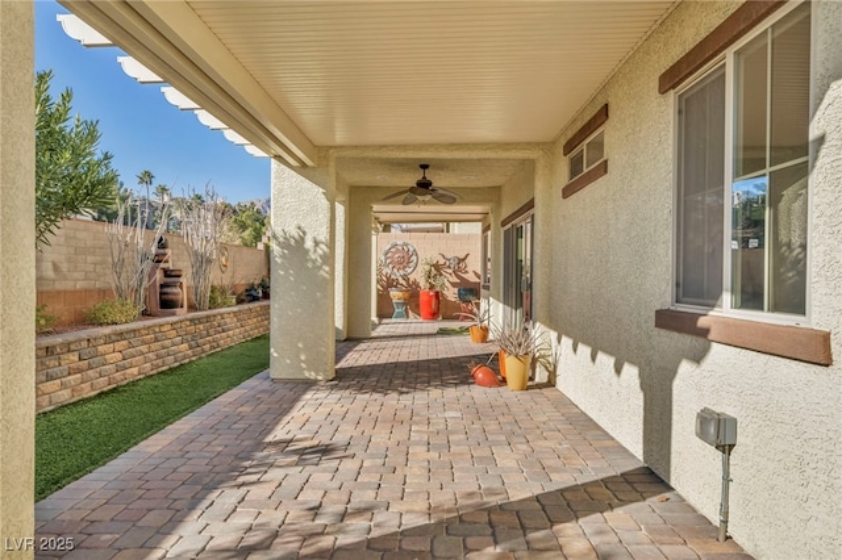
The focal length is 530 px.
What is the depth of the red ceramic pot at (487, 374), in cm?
686.3
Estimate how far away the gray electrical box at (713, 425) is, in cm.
278.3
